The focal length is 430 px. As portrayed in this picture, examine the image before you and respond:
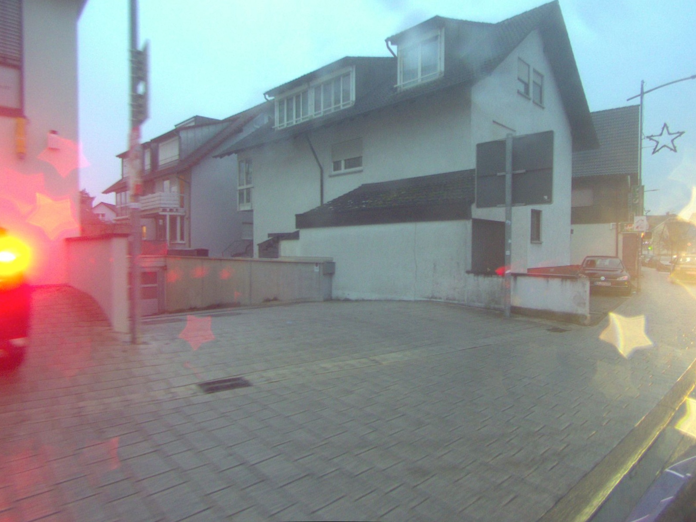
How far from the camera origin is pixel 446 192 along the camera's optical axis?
12.2 meters

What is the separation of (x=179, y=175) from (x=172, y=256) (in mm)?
7831

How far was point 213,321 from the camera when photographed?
26.3ft

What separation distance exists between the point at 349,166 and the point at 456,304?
912cm

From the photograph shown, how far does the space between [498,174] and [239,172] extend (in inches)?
678

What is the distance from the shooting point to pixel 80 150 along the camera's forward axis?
920cm

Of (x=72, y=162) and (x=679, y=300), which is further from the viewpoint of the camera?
(x=679, y=300)

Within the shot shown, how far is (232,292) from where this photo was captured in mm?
17701

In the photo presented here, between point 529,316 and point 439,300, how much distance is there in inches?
91.0

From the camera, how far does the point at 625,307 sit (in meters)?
12.2

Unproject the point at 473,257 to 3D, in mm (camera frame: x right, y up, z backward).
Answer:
(3178, 85, -11148)

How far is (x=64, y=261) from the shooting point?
29.9ft

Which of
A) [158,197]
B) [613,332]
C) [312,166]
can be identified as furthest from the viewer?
[158,197]

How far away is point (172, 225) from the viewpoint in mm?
28574

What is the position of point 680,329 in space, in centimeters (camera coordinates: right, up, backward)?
(676, -135, -906)

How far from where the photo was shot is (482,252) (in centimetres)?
1181

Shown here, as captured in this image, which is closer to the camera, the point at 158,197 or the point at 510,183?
the point at 510,183

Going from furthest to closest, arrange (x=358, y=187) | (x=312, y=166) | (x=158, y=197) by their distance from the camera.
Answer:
(x=158, y=197)
(x=312, y=166)
(x=358, y=187)

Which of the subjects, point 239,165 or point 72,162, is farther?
point 239,165

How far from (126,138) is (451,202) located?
802 centimetres

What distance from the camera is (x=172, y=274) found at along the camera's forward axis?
21.8 meters

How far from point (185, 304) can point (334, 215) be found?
10.7 m

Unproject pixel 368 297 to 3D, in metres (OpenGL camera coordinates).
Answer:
(0.61, -1.06, -13.17)
